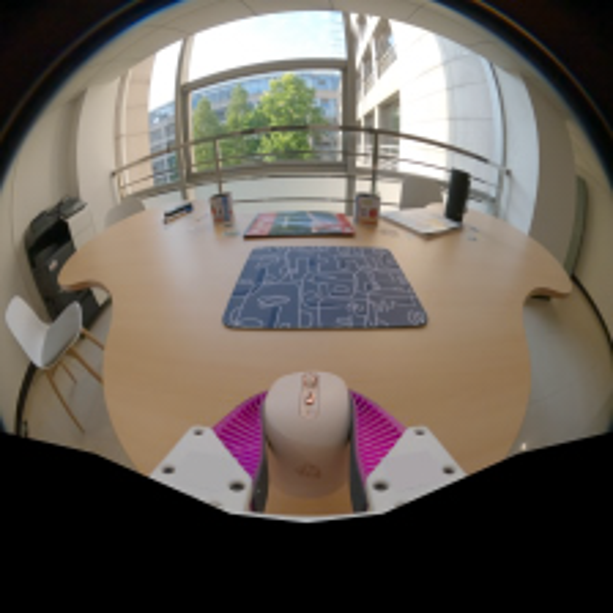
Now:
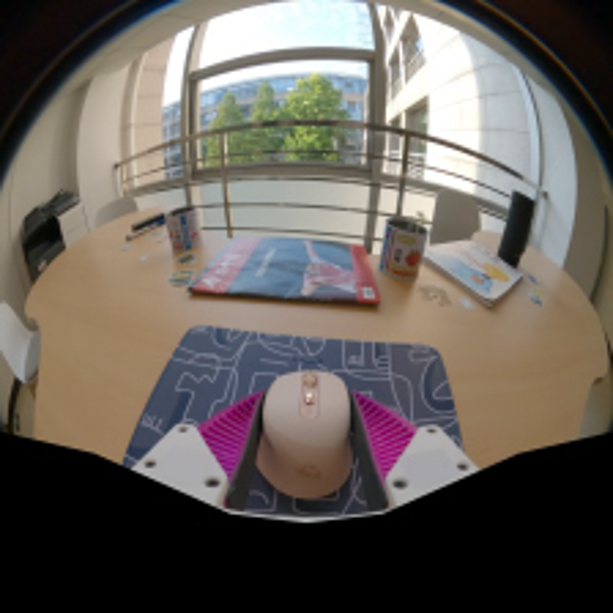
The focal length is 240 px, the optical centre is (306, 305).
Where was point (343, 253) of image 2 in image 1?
[331, 216]
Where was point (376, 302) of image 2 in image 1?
[353, 233]
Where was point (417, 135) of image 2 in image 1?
[385, 132]
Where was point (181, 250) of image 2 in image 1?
[222, 222]
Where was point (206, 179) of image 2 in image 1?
[199, 182]
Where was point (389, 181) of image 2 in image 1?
[363, 173]
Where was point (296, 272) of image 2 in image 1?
[306, 225]
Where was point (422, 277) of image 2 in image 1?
[382, 225]
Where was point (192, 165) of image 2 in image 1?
[187, 170]
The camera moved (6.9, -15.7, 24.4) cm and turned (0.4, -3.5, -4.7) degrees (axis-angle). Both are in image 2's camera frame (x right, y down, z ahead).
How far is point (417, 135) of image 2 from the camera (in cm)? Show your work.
In image 1: (385, 132)
Lens distortion: too large to triangulate
Estimated depth ≈ 117.3 cm
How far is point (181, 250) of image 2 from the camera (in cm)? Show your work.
In image 1: (222, 222)
Lens distortion: too large to triangulate
Estimated depth ≈ 46.0 cm
